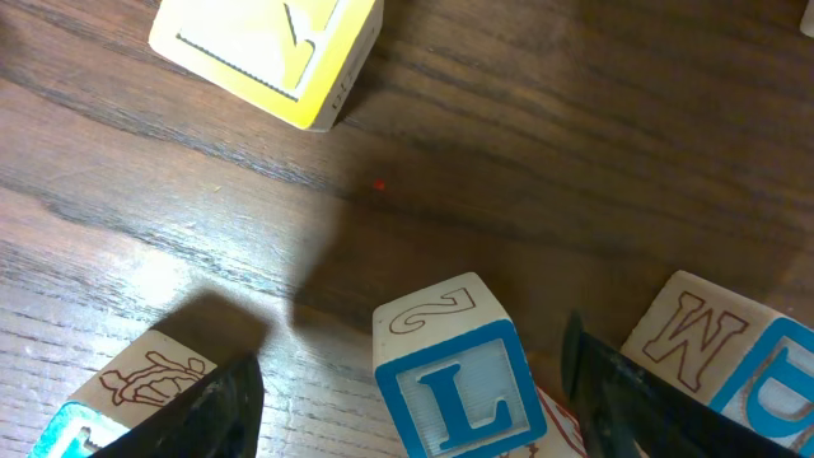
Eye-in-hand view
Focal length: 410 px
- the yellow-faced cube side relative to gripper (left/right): left
